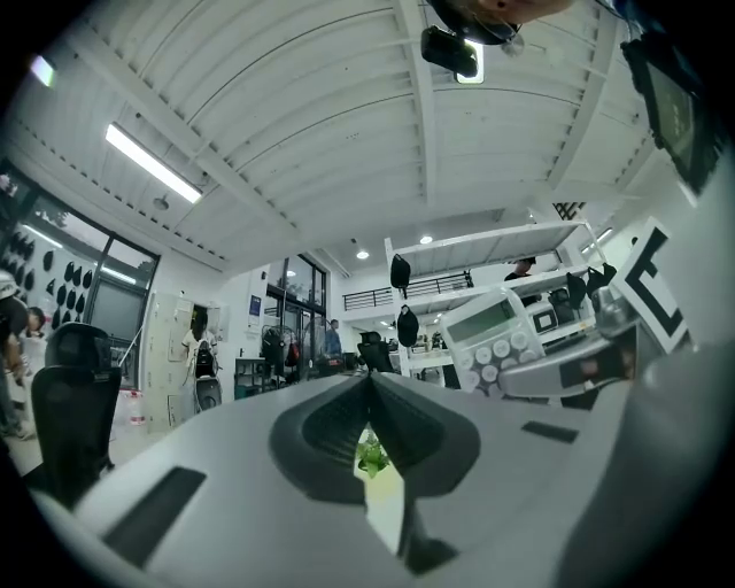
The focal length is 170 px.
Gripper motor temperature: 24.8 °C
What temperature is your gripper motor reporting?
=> My gripper motor is reporting 24.8 °C.
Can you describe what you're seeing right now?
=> A wide fisheye view of a bright white workshop-like room, with dark gripper fingers in front, a device with round buttons to the right, a black chair to the left and a few people in the background.
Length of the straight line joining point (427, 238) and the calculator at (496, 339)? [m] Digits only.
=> 6.99
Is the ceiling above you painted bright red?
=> No, it's white
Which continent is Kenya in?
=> Africa
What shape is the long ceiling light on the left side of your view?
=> A long, thin rectangle
